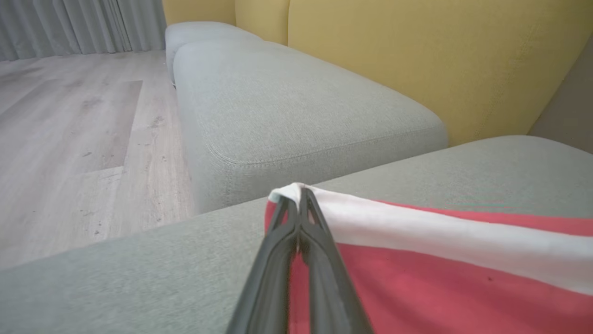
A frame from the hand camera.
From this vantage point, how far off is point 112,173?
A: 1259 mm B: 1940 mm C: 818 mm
C
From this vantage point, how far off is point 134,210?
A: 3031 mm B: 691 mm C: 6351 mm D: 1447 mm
B
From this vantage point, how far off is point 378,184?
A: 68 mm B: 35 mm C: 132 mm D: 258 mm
D
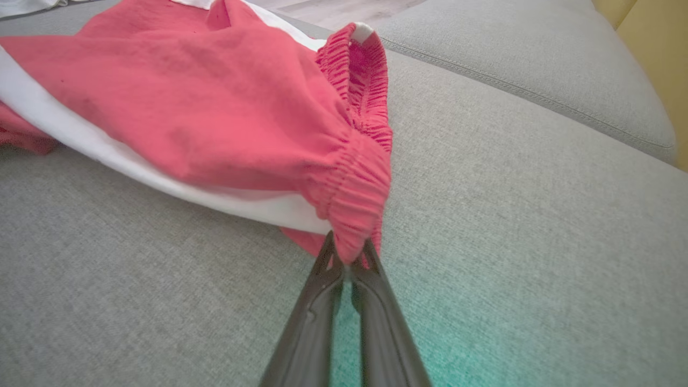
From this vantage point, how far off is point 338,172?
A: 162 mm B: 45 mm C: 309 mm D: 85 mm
D
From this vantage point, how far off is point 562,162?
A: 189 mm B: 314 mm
A
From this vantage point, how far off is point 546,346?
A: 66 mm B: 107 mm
B
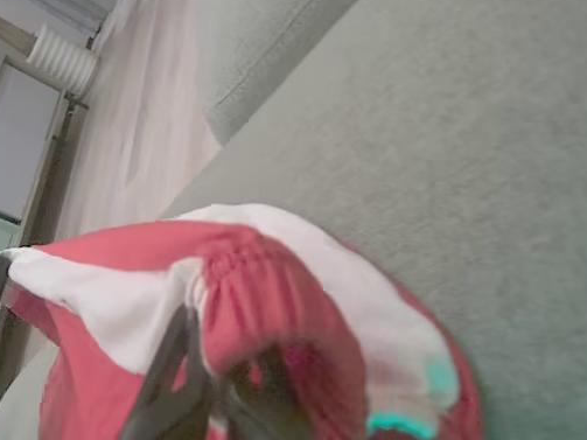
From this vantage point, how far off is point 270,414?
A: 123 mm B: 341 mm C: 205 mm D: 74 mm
D
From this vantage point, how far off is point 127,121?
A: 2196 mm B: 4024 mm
A
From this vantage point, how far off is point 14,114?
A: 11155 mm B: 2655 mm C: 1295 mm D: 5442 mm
B
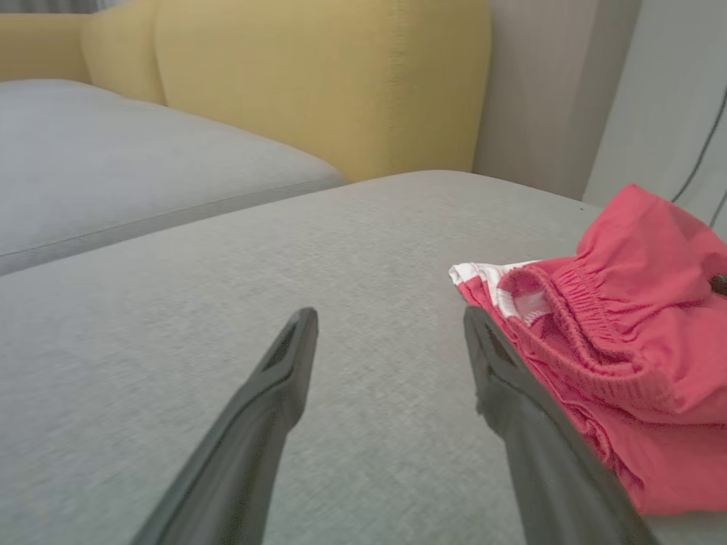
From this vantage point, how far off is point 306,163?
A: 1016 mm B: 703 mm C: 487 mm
B
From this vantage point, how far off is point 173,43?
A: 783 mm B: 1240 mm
B
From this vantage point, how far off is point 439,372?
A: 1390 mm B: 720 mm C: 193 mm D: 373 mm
C
